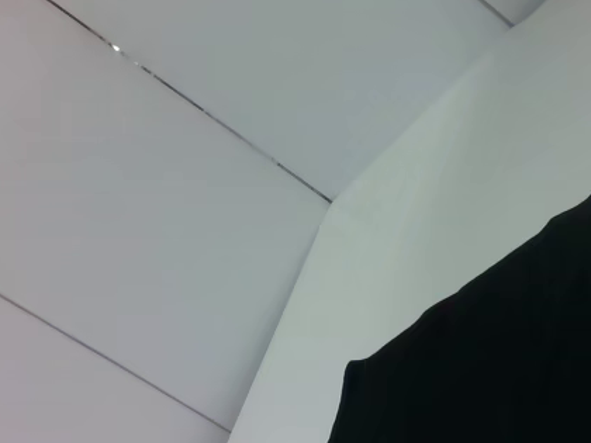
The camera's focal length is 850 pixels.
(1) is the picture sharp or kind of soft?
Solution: it's a bit soft and low on detail, though the main edges are still easy to make out.
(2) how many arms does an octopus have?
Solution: an octopus has eight arms.
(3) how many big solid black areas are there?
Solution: there's one, in the lower right corner.
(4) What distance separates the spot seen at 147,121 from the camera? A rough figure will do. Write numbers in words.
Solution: One hundred twenty-one centimetres.
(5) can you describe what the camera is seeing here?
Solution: it's mostly plain pale surfaces, with flat panels on the left split by thin diagonal lines and a smooth whitish area to the right. a solid black shape with an uneven edge fills the lower right corner.
